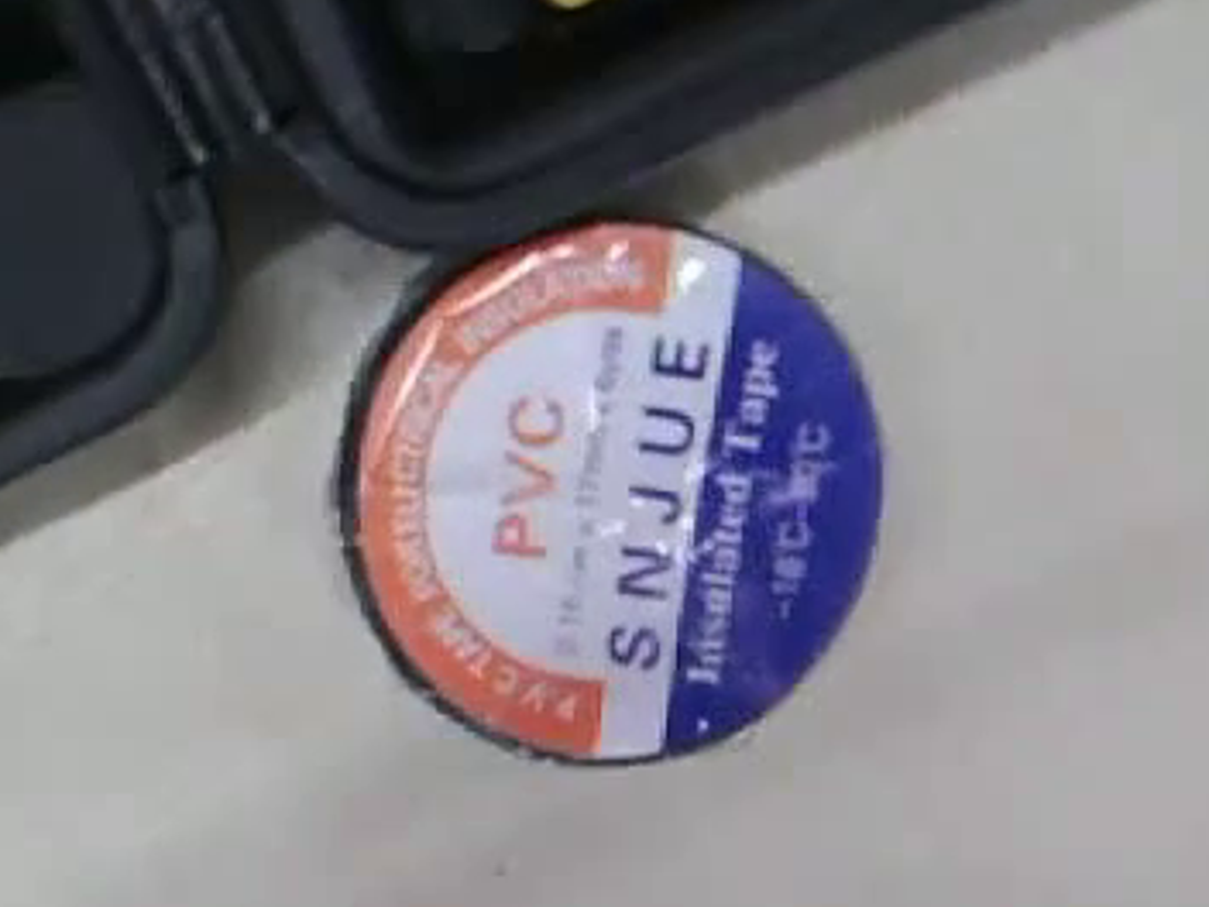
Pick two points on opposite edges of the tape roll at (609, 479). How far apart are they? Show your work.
True span ≈ 5.1 cm
Edges: (363, 596), (867, 394)
Span in the image = √((867 − 363)² + (596 − 394)²) = 543 px
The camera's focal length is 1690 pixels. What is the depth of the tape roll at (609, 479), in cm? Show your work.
Distance = focal length × true span / span in the image = 1690 × 5.1 / 543 = 15.9 cm
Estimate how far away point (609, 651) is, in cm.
16.4
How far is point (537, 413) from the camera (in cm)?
16.0
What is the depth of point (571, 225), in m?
0.15
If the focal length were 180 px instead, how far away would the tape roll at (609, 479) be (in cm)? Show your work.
Distance = focal length × true span / span in the image = 180 × 5.1 / 543 = 1.7 cm
